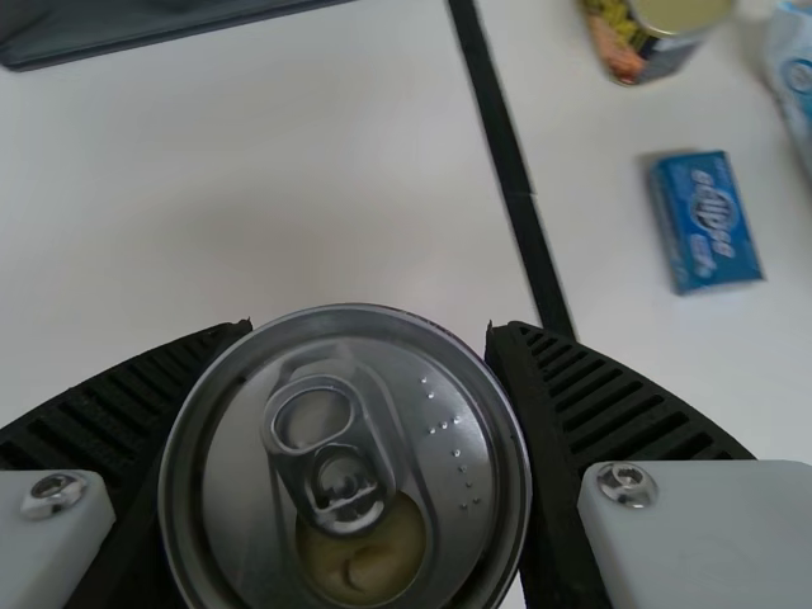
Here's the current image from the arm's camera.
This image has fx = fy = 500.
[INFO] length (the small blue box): 7.8 cm
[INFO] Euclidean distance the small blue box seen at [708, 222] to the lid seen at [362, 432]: 26.6 cm
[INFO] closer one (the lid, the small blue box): the lid
